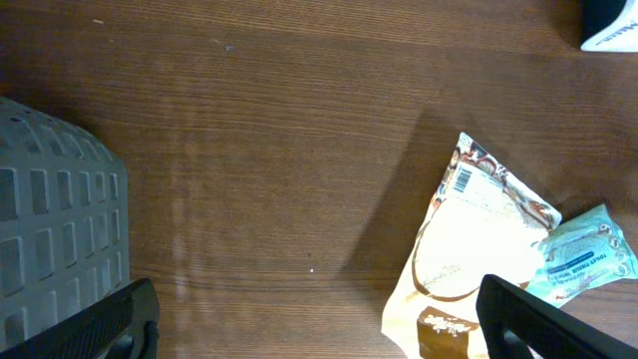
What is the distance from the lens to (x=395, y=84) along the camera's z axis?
1.116 feet

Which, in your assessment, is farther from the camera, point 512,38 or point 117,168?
point 512,38

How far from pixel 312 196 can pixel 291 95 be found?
0.11 m

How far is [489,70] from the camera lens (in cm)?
34.8

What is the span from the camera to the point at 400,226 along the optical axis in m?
0.34

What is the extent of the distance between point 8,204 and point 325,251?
0.25 m

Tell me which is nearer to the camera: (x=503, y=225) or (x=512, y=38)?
(x=503, y=225)

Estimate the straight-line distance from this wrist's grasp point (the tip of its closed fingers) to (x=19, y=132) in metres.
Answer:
0.20

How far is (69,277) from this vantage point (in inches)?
8.44

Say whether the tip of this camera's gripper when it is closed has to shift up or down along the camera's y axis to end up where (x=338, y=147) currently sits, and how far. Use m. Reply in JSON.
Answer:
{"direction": "up", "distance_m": 0.068}

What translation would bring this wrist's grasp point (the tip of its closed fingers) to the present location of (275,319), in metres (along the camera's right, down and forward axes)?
(-0.045, 0.111, 0.239)

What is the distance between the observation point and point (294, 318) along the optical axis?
1.102ft

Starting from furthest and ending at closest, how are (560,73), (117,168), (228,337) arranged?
(560,73) → (228,337) → (117,168)

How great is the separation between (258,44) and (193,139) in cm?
11.6

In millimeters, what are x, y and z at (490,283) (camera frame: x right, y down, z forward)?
(47, 29, 90)

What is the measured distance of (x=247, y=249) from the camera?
0.33m

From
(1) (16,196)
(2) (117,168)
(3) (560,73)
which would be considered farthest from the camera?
(3) (560,73)

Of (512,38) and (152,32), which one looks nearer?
(152,32)

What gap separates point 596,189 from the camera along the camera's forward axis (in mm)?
360

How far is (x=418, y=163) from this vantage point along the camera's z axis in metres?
0.34

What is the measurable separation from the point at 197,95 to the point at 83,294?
0.20 m

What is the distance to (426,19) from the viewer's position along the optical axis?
0.34 meters

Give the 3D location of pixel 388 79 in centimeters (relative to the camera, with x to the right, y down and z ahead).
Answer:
(7.1, -10.6, 34.0)

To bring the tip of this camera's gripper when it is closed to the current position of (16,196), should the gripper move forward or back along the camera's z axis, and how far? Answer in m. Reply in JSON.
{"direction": "forward", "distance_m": 0.075}

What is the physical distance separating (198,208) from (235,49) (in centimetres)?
16.6

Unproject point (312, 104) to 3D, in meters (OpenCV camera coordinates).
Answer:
(-0.008, -0.078, 0.334)

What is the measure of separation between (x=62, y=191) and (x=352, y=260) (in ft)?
0.83
